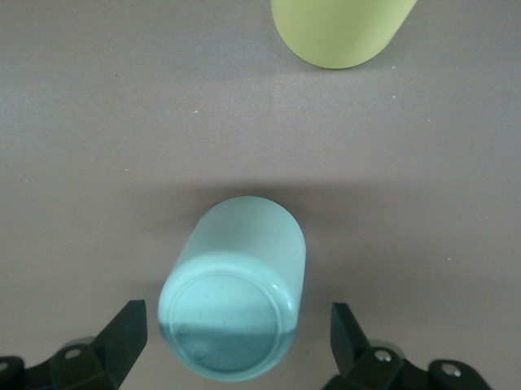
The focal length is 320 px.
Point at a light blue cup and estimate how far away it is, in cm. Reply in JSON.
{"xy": [232, 292], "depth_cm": 11.9}
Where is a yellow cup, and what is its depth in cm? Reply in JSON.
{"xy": [335, 34], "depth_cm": 14.3}
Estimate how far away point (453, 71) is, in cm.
17.9
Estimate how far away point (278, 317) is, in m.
0.120
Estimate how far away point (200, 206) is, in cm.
20.0
